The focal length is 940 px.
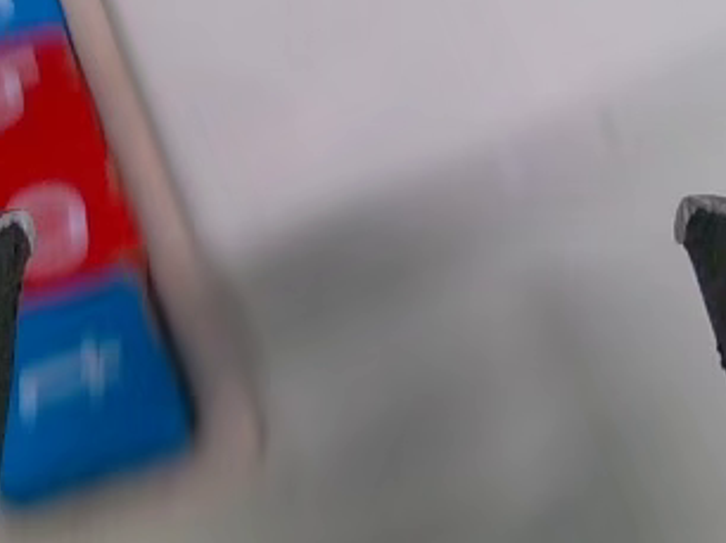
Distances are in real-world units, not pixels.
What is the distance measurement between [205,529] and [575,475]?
0.192 ft

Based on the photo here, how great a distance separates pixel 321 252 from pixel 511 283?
0.035 metres

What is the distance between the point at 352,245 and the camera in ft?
0.586

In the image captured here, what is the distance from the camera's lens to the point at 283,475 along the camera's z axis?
0.151 meters

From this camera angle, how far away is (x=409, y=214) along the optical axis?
184 millimetres

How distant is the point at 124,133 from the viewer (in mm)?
187

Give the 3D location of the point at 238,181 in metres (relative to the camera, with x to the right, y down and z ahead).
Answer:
(-0.025, -0.018, 0.184)

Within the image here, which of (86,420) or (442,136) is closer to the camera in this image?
(86,420)

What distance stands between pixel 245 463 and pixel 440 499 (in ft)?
0.102

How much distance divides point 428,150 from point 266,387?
63 mm

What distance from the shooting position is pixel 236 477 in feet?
0.490

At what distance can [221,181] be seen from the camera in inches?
7.23

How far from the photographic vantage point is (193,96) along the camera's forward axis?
195 mm

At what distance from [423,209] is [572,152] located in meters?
0.035

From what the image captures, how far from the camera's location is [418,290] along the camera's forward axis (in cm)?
17.4

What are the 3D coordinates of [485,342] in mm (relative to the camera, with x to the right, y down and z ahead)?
(21, 12, 168)

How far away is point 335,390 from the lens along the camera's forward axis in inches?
6.34

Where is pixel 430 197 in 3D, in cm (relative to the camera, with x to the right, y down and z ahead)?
(1.3, -1.5, 18.7)

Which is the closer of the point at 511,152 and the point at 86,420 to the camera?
the point at 86,420

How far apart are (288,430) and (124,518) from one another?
0.030 m
